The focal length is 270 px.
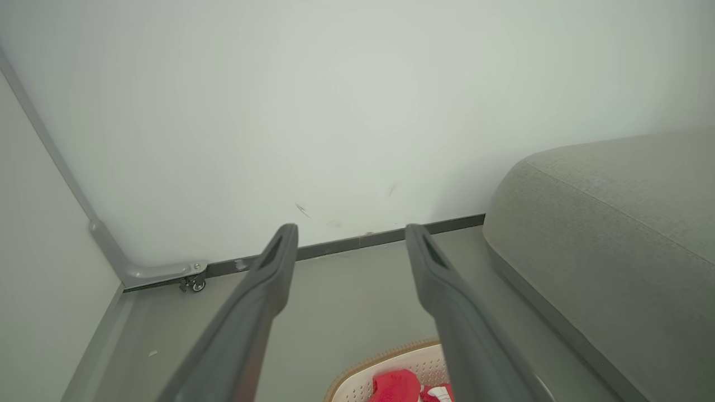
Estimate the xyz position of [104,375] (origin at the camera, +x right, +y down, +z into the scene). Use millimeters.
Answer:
(-564, 362, 567)

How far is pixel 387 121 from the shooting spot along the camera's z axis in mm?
719

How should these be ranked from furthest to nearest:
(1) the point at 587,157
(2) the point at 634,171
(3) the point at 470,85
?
(3) the point at 470,85 > (1) the point at 587,157 > (2) the point at 634,171

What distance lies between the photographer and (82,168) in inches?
23.89

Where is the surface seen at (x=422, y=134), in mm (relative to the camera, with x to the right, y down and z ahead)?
(180, -222, 759)

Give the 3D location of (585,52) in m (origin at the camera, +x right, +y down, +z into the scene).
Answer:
(0.638, -0.451, 0.723)

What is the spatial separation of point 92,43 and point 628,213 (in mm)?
1036

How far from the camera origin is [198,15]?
524 mm

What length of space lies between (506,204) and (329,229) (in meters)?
0.50

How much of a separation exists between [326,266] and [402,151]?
0.42m

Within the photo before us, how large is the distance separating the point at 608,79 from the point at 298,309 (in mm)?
1138

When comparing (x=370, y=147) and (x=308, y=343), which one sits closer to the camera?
(x=308, y=343)

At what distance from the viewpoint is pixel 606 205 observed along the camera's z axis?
1.490 feet

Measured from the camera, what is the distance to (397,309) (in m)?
0.72

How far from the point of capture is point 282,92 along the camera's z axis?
24.75 inches

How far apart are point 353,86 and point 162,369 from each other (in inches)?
31.02

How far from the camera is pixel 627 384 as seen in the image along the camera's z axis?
0.43m

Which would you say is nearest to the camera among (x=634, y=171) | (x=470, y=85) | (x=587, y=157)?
(x=634, y=171)

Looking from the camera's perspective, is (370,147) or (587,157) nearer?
(587,157)

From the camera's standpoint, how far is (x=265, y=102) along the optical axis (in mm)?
631

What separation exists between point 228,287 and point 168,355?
22.0cm

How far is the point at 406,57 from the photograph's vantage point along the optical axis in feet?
2.12

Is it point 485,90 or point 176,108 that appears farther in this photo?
point 485,90
